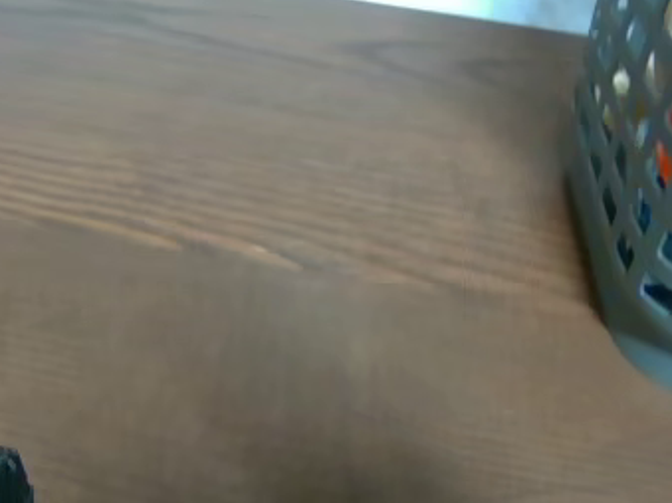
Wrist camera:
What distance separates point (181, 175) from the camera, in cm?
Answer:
37.3
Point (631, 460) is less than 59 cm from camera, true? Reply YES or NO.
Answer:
YES
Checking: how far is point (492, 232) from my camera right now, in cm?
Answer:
36.4
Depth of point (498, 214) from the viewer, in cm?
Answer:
37.5
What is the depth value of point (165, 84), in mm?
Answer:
443
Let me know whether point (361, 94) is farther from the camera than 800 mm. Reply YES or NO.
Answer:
NO
